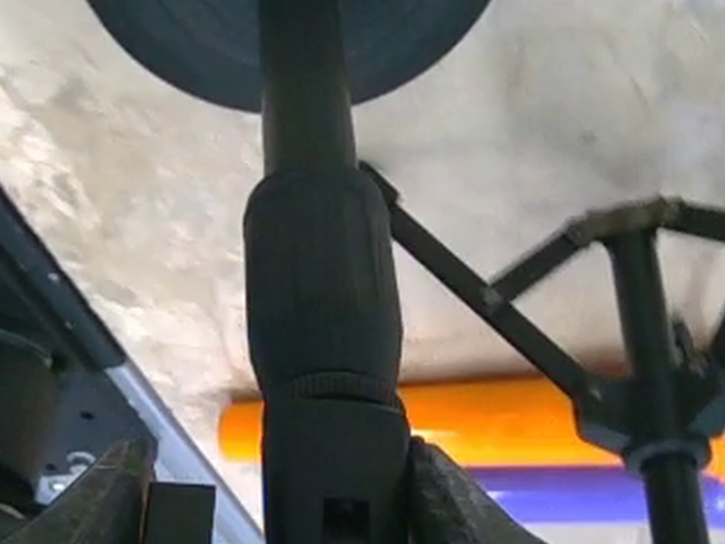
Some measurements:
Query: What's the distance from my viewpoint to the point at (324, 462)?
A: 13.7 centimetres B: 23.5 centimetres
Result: A
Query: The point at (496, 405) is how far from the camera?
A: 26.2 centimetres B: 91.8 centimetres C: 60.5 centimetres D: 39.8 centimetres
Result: D
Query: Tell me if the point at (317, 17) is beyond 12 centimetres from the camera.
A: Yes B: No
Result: A
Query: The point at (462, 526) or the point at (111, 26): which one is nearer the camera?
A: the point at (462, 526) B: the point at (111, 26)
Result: A
